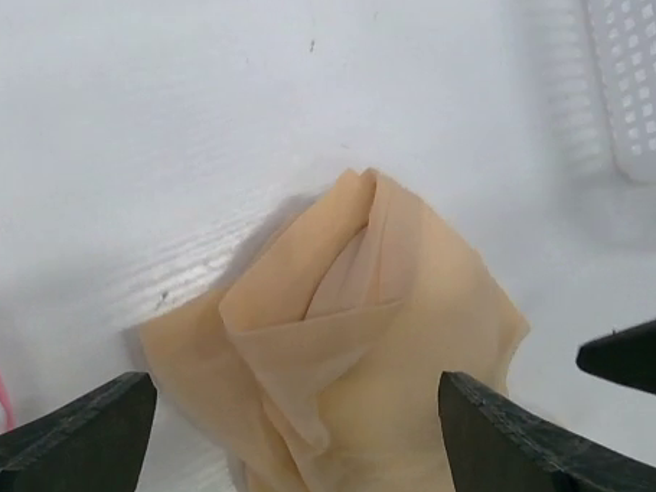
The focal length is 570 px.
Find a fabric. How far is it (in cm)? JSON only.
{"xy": [307, 365], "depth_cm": 20.9}
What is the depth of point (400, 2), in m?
0.30
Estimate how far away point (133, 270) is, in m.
0.23
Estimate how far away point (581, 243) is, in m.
0.35
